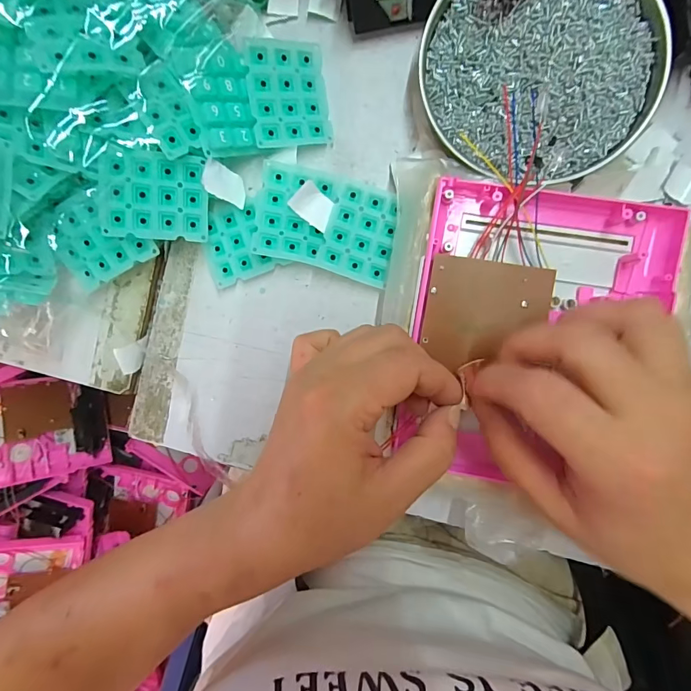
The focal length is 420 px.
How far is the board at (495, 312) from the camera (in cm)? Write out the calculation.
Opposite edges: (423, 310), (550, 309)
Actual size ≈ 7.2 cm
Size in pixels = √((550 - 423)² + (310 - 309)²) = 127 px
Distance from the camera = focal length × actual size / size in pixels = 420 × 7.2 / 127 = 23.8 cm
